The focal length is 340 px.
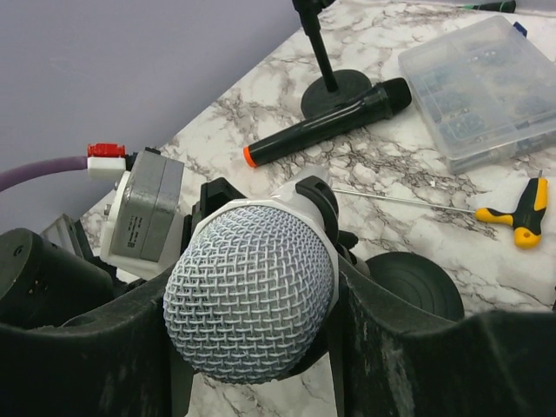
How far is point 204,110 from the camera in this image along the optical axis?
2.216ft

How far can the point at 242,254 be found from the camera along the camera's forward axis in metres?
0.086

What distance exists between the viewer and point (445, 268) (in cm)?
33.0

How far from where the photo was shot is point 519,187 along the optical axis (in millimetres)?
345

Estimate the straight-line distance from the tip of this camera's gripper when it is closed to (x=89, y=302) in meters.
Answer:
0.122

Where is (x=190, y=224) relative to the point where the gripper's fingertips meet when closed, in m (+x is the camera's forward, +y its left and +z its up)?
(0.067, 0.051, 0.011)

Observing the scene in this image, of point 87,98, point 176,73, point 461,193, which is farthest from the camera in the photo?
point 176,73

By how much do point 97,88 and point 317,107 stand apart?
0.387 metres

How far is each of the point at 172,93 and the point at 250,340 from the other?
2.209 ft

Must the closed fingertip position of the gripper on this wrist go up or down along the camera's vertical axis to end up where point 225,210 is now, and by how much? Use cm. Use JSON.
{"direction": "up", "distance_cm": 2.0}

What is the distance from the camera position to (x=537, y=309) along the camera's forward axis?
0.282 metres

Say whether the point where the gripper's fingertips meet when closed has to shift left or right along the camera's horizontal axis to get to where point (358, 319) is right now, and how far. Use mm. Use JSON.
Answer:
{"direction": "right", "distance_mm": 26}

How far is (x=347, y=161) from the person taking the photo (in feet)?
1.492

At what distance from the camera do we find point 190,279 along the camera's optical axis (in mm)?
85

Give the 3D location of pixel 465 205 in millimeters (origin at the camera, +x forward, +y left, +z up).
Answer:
(357, -195, 6)

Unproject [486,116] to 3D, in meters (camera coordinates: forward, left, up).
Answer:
(0.362, -0.221, 0.101)

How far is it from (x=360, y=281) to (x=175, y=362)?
60mm

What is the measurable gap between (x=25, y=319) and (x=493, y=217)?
0.374 meters

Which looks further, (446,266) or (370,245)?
(370,245)

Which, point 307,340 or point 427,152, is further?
point 427,152

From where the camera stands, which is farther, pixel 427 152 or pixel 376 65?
pixel 376 65

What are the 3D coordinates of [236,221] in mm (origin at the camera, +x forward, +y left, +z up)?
(96, 12, -3)

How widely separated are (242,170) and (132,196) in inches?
14.79

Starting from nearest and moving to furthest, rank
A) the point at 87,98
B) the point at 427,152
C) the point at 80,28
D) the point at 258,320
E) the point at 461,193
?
1. the point at 258,320
2. the point at 461,193
3. the point at 427,152
4. the point at 80,28
5. the point at 87,98

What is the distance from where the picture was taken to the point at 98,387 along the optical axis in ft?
0.201

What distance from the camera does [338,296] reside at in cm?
11.0

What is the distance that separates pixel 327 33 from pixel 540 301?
0.577m
